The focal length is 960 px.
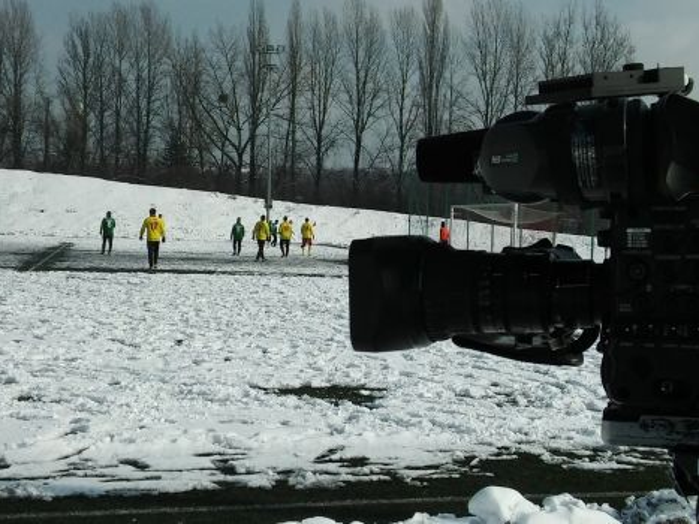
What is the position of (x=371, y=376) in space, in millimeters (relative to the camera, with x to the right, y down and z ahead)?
(198, 1001, 8377)

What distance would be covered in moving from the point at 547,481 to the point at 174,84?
69518mm

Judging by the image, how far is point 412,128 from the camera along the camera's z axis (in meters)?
63.5

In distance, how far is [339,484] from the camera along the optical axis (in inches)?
193

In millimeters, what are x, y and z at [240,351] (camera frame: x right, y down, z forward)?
(-1116, 913, 9906)

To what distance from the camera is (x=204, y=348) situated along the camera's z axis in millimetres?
10084

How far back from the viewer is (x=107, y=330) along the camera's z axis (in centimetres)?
1142

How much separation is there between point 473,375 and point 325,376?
1.31m

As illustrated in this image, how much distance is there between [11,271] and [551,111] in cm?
2081

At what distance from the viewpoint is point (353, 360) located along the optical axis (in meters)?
9.33

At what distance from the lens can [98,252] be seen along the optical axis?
3334 cm

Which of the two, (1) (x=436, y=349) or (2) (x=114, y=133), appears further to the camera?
(2) (x=114, y=133)

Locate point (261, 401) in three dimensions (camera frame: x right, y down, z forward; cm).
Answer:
(-65, 104, 718)

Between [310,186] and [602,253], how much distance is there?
65.2 metres

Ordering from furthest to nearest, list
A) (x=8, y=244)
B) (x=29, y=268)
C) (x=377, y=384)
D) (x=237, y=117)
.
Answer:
(x=237, y=117) > (x=8, y=244) > (x=29, y=268) > (x=377, y=384)

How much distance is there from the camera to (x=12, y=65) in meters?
71.7

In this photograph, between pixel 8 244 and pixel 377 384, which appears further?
pixel 8 244

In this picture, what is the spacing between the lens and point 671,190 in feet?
6.45

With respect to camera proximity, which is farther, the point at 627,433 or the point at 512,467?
the point at 512,467

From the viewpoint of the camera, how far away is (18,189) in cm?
5684

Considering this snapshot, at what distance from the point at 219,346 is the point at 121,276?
11.6m

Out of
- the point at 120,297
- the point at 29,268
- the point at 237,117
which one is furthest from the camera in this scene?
the point at 237,117

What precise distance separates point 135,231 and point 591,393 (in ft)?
155
